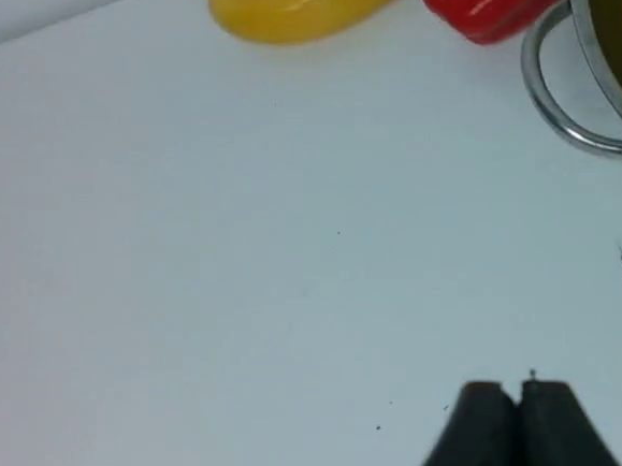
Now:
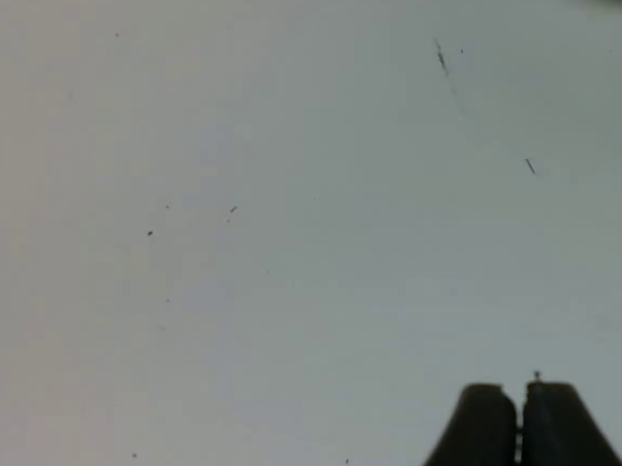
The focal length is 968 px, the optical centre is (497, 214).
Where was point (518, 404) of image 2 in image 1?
on the gripper
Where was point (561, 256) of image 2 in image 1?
out of view
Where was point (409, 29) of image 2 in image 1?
[593, 231]
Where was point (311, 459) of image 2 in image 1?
out of view
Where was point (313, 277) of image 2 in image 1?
out of view
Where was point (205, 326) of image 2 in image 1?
out of view
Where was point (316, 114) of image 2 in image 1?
[514, 316]
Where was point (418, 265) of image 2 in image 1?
out of view
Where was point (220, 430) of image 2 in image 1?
out of view
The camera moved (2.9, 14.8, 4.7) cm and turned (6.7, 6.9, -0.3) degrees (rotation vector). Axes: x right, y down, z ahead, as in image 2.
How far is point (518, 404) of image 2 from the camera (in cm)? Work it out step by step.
Same point in image 1: it moves with the camera, so can't triangulate
Depth ≈ 33.5 cm
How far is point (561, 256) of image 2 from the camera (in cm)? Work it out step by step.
Same point in image 1: out of view, so can't triangulate
Depth ≈ 38.1 cm
